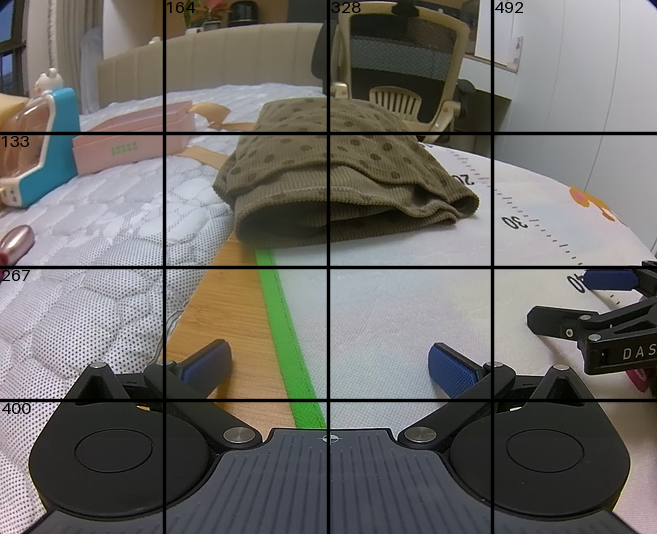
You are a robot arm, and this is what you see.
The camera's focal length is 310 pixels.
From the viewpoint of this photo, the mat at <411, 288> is 19 centimetres away.
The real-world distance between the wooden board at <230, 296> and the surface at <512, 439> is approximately 16 centimetres.
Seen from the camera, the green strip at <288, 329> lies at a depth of 16 centimetres.
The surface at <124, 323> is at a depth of 16 centimetres.
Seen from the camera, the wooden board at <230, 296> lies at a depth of 18 centimetres.
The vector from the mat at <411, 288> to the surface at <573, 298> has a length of 15 centimetres.
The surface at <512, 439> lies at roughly 5 centimetres from the camera.
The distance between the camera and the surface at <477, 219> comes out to 26 centimetres.
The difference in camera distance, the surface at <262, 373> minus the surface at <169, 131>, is -25 centimetres.
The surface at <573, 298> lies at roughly 19 centimetres from the camera.
